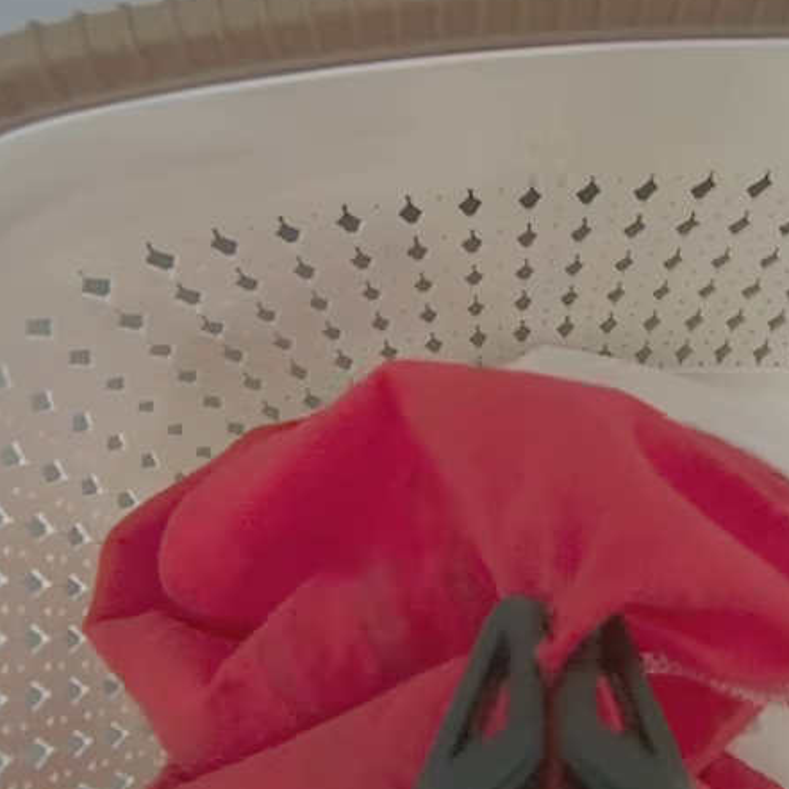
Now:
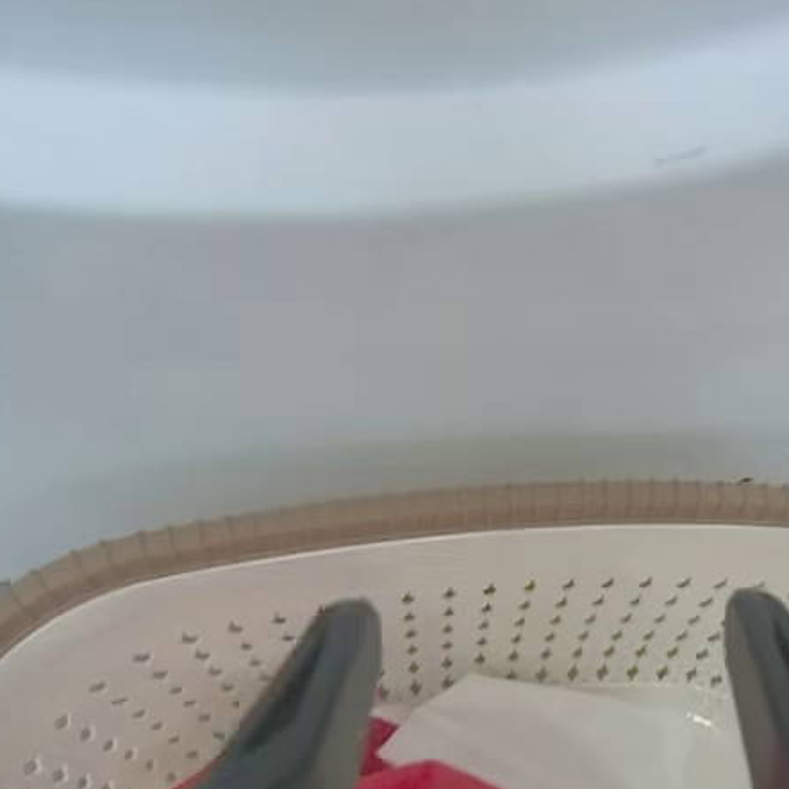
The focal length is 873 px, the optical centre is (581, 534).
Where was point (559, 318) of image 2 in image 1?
out of view
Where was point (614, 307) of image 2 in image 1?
out of view
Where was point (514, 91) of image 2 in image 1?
out of view
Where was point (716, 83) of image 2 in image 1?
out of view
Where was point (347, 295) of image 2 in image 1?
out of view
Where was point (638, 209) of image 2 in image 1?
out of view
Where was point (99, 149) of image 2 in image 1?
out of view
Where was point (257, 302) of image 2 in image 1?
out of view
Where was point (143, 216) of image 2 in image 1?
out of view
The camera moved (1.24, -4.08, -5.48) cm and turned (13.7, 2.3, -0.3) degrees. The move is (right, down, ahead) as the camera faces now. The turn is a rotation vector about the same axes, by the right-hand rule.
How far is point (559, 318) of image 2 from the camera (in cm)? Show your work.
In image 1: out of view, so can't triangulate
Depth ≈ 21.8 cm
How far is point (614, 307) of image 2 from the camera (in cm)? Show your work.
In image 1: out of view, so can't triangulate
Depth ≈ 21.7 cm
